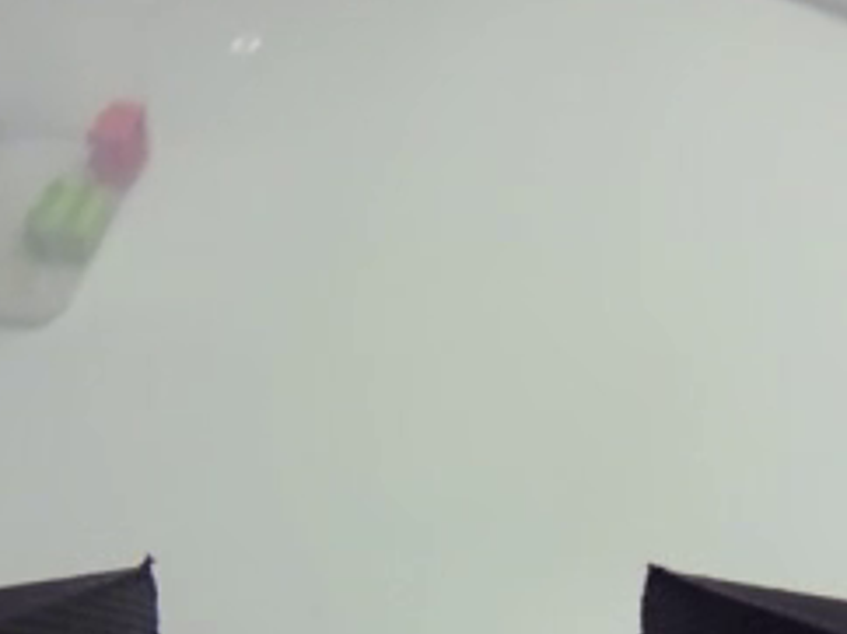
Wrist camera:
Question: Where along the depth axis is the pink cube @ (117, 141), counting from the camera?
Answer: I'd say 35.6 cm.

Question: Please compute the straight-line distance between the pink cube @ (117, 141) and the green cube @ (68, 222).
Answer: 4.9 cm or so.

